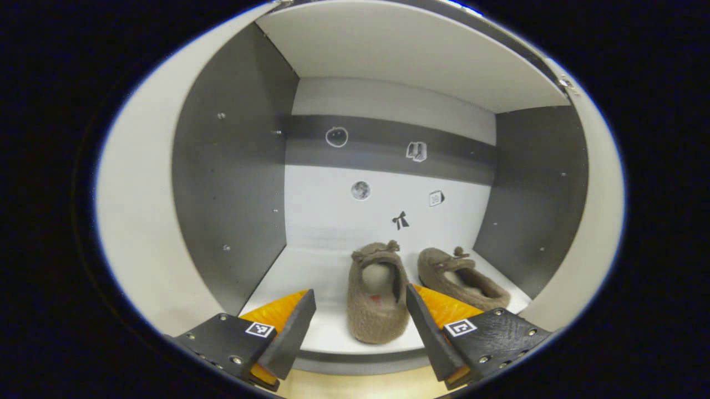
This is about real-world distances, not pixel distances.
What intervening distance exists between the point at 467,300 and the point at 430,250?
0.533 ft

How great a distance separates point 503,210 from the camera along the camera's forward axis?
0.332 meters

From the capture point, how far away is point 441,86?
0.925 feet

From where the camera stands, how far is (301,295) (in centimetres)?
12.9

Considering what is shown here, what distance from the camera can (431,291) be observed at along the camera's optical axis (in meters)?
0.124

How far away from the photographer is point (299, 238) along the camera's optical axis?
0.419 meters

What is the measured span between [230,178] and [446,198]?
0.437 m

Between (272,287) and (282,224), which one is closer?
(272,287)

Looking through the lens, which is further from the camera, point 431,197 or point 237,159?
point 431,197

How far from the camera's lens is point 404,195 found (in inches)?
15.69

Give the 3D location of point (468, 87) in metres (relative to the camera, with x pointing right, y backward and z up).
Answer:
(0.246, -0.244, 0.281)

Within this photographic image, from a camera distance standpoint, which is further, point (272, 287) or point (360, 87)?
point (360, 87)

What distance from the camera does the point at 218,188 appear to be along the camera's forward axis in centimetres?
13.1

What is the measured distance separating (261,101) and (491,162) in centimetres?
54.2

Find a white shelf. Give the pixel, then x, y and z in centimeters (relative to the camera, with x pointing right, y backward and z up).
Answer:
(333,327), at (-2.9, -17.7, -18.7)

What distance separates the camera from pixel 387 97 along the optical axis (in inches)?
13.28

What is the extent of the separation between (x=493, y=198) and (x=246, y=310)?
1.937ft

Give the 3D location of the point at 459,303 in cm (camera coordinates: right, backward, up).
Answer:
(7.7, -9.3, -8.6)
